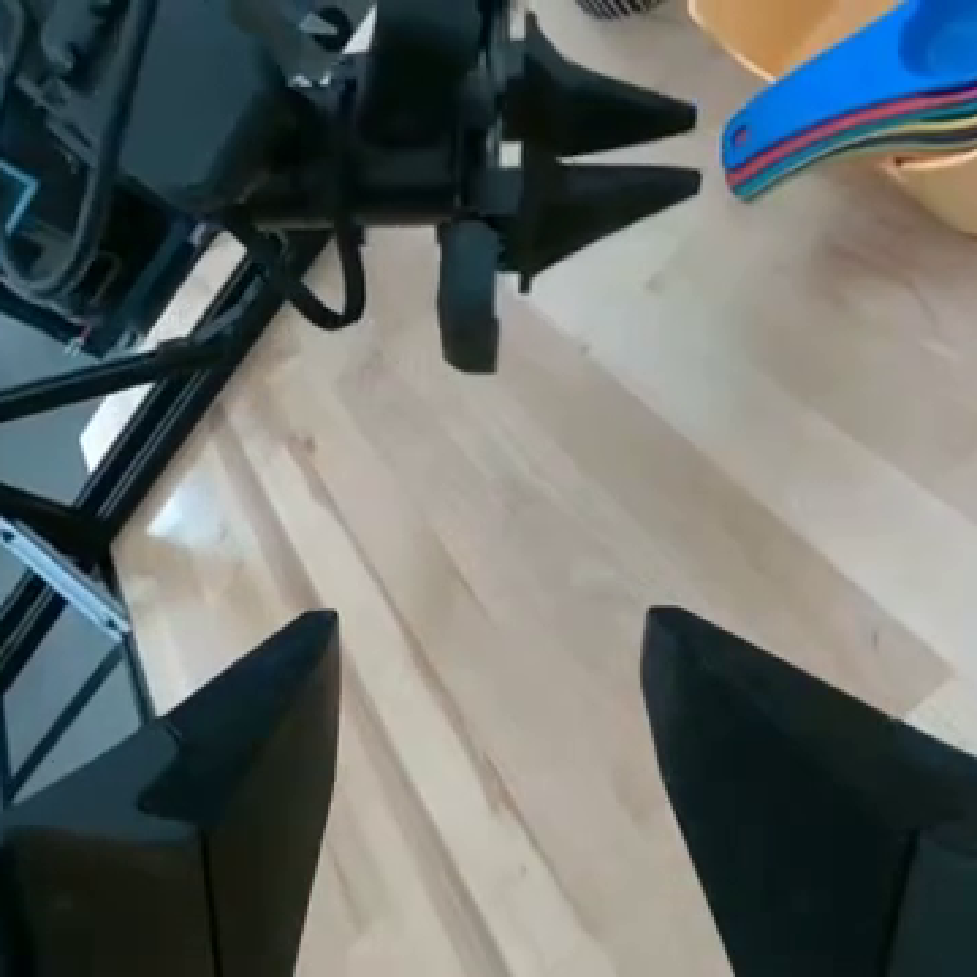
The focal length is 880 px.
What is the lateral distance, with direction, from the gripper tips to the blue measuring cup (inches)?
Looks like 6.8 inches right.
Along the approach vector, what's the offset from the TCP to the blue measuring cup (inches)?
The blue measuring cup is 9.1 inches ahead.
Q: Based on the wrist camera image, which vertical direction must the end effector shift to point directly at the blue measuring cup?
Go up to aim at the blue measuring cup.
